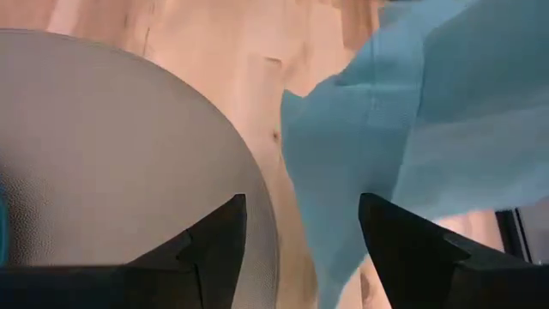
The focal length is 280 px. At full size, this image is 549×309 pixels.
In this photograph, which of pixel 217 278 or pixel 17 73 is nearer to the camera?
pixel 217 278

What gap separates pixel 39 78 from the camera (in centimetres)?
23.0

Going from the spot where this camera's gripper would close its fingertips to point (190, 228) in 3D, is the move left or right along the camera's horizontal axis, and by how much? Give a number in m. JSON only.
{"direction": "left", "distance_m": 0.034}

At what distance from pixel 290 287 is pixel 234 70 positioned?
22.5cm

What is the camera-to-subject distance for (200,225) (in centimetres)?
7.7

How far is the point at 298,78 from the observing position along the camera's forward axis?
331 mm

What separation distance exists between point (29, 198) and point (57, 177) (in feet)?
0.071

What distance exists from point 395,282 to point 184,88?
252mm

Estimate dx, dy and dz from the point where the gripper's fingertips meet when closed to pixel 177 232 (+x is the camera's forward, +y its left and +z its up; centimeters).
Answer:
(12.1, 9.3, -4.4)

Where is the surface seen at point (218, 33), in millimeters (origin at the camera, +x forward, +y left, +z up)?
(311, 66, 138)

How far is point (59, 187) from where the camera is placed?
8.30 inches

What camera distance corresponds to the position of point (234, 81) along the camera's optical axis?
299mm

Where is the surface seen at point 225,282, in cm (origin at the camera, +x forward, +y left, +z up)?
(7.6, 1.4, -3.5)

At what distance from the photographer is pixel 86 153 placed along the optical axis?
0.225 metres

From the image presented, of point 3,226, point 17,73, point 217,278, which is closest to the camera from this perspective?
point 217,278

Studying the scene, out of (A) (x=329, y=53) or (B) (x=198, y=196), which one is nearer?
(B) (x=198, y=196)

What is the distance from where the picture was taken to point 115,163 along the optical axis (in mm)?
230

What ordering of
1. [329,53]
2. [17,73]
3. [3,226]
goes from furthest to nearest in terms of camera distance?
[329,53] > [17,73] > [3,226]

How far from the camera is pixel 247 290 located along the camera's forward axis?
0.773ft

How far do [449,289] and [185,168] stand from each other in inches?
8.85

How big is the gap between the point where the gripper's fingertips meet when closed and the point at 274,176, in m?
0.171

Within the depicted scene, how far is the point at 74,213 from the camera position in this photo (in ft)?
0.686

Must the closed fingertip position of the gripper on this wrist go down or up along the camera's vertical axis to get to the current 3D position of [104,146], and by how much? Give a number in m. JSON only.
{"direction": "up", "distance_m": 0.027}

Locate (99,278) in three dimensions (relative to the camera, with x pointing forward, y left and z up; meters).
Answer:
(0.034, 0.022, -0.015)

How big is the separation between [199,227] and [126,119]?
20.8 cm

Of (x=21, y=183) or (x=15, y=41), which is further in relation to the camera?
(x=15, y=41)

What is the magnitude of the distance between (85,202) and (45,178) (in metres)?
0.034
